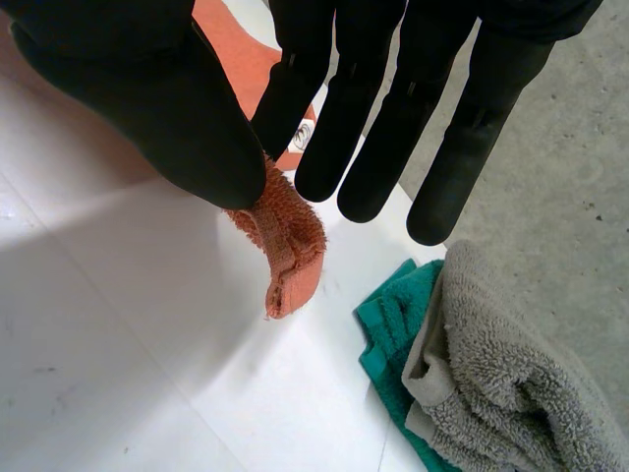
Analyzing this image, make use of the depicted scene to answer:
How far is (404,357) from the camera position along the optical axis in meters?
0.28

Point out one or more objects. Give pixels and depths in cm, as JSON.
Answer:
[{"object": "teal cloth", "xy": [388, 325], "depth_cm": 28.2}, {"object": "grey towel", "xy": [511, 384], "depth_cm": 19.6}]

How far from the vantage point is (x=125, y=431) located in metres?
0.14

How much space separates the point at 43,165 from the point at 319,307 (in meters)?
0.18

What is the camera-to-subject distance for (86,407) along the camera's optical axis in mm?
137

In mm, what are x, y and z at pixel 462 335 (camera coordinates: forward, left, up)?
(229, -90, -61)

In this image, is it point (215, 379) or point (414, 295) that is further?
point (414, 295)

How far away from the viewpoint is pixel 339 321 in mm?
286

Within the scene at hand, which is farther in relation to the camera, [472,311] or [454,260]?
[454,260]

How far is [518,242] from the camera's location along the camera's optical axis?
2.031 feet

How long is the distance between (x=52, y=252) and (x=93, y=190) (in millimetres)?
42

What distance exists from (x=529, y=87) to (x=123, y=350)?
23.67 inches

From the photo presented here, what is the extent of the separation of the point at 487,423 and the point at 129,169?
0.24 metres

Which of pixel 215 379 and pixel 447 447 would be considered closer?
pixel 215 379

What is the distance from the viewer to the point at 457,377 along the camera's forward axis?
8.54 inches

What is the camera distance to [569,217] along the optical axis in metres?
0.58

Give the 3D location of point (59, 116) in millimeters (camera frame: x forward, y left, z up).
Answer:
(196, 128, 59)

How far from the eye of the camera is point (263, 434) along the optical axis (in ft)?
0.61
